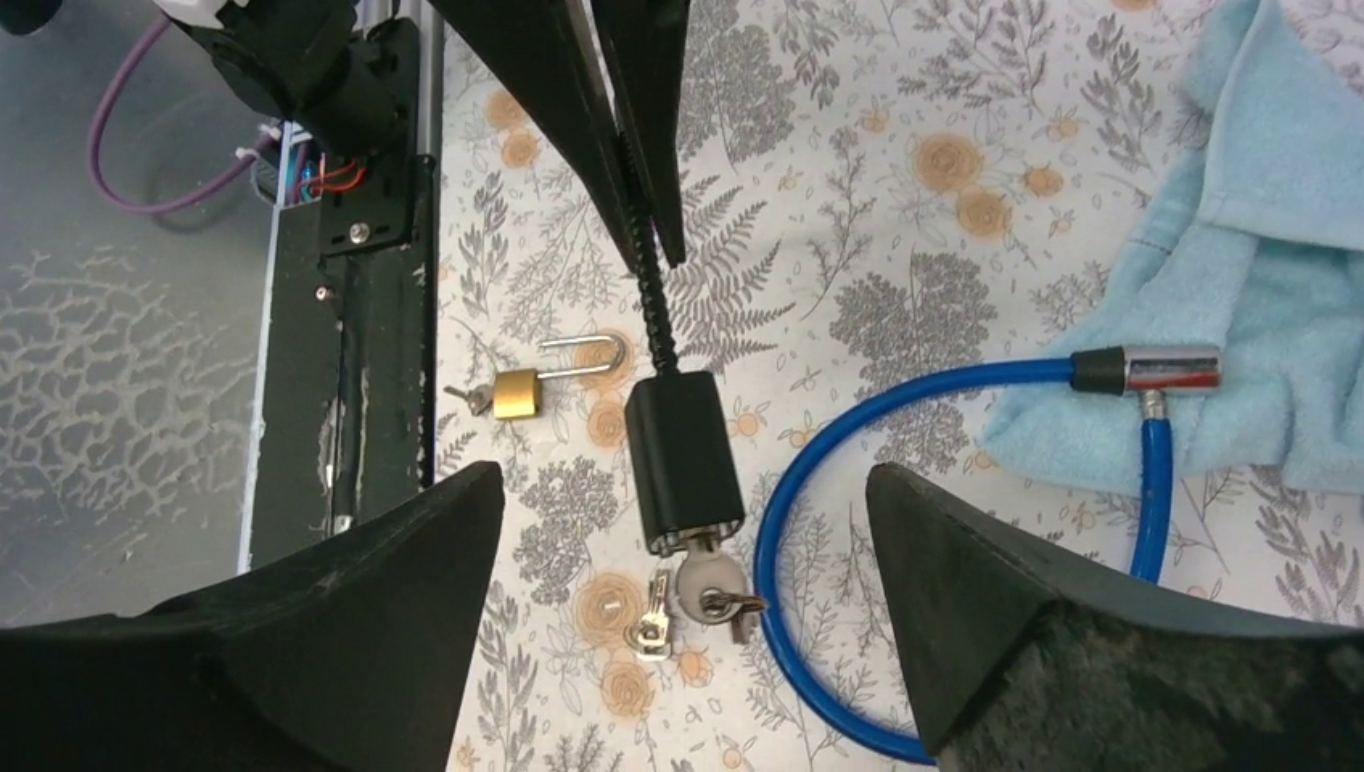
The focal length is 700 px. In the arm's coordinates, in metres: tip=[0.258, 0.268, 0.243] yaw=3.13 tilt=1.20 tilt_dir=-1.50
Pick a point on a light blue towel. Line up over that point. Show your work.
Light blue towel: pixel (1237, 272)
Going straight down, the gripper lands at: (684, 479)
Error right in the image ≈ 0.227 m
Error up in the image ≈ 0.129 m
Image right, in the arm's axes = (cos(yaw), sin(yaw)) = (cos(3.13), sin(3.13)) = (-1.000, 0.012)
Image up, in the arm's axes = (-sin(yaw), cos(yaw)) = (-0.012, -1.000)
Move = error right × image right + error up × image up = 0.227 × (-1.000, 0.012) + 0.129 × (-0.012, -1.000) = (-0.229, -0.126) m
Target = tip + move = (0.258, 0.268) + (-0.229, -0.126) = (0.029, 0.142) m
Length of the move = √((-0.229)² + (-0.126)²) = 0.261 m
Lined up already (within 0.02 m)? 0.261 ≥ 0.02, so no
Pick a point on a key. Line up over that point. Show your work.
Key: pixel (645, 636)
Going straight down, the gripper lands at: (684, 479)
Error right in the image ≈ -0.074 m
Error up in the image ≈ -0.037 m
Image right, in the arm's axes = (cos(yaw), sin(yaw)) = (cos(3.13), sin(3.13)) = (-1.000, 0.012)
Image up, in the arm's axes = (-sin(yaw), cos(yaw)) = (-0.012, -1.000)
Move = error right × image right + error up × image up = -0.074 × (-1.000, 0.012) + (-0.037) × (-0.012, -1.000) = (0.074, 0.036) m
Target = tip + move = (0.258, 0.268) + (0.074, 0.036) = (0.332, 0.304) m
Length of the move = √(0.074² + 0.036²) = 0.082 m
Lined up already (within 0.02 m)? 0.082 ≥ 0.02, so no
